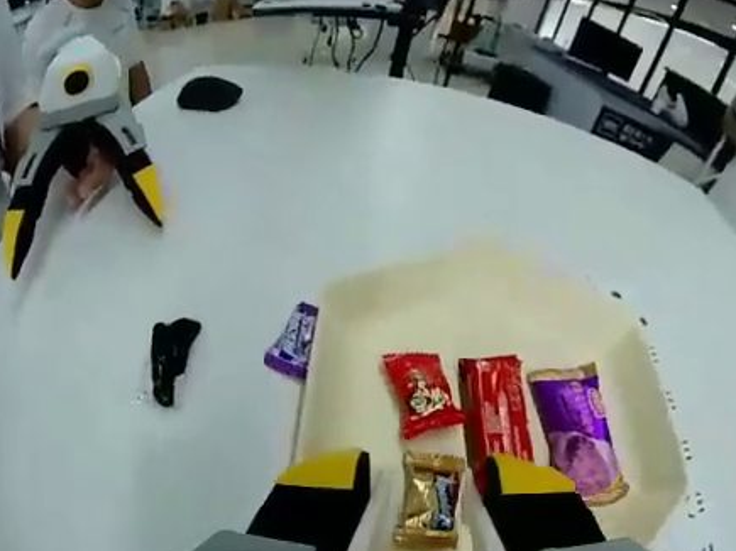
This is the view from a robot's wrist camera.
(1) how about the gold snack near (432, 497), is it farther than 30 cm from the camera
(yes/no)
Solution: No.
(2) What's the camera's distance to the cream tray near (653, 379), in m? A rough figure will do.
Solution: Around 0.16 m.
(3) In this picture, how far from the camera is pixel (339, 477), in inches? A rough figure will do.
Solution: Around 3 in.
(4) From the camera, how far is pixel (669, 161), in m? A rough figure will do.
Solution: Around 1.53 m.
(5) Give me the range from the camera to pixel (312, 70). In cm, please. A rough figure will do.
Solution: Around 55 cm.
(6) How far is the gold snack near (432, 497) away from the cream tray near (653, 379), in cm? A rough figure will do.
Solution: Around 15 cm.
